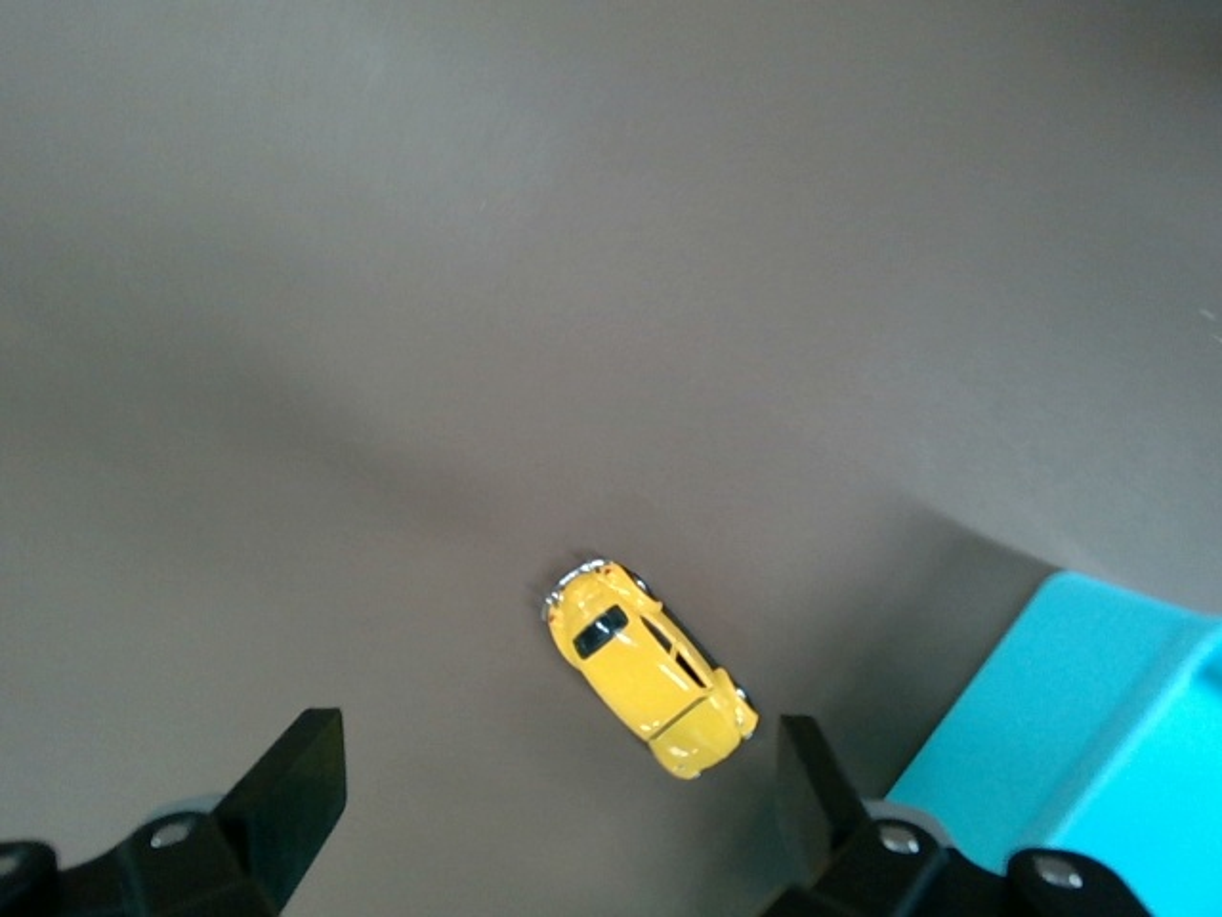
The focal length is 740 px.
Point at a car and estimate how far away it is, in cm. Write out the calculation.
Location: (650, 671)
Endpoints: (564, 578), (729, 756)
Size in the image = √((729 - 564)² + (756 - 578)²) = 243 px
Physical size ≈ 10.6 cm
Depth = focal length × physical size / size in the image = 740 × 10.6 / 243 = 32.3 cm
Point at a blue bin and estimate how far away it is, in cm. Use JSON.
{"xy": [1098, 726], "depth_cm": 23.6}
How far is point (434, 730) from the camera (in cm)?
34.8
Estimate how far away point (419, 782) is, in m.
0.35
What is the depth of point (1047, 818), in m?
0.23
